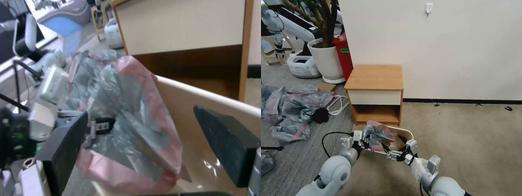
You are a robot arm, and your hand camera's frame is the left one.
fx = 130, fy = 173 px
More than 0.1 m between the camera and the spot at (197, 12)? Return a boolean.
True
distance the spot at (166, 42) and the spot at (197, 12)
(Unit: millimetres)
Just about 116 mm.
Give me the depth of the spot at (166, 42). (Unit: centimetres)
About 44.4 cm.
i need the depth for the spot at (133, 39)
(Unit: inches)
I'd say 20.0 in.
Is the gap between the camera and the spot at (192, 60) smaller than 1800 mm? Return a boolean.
True
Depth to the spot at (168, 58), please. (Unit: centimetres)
That's 81.8 cm.
